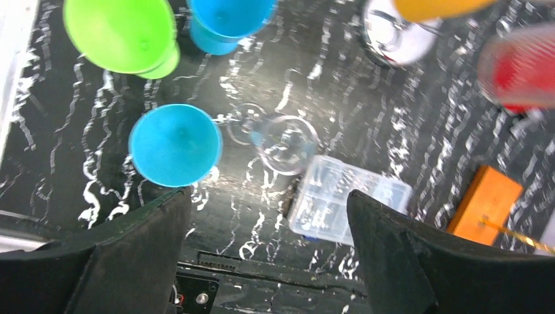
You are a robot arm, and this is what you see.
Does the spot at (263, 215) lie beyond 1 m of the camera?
no
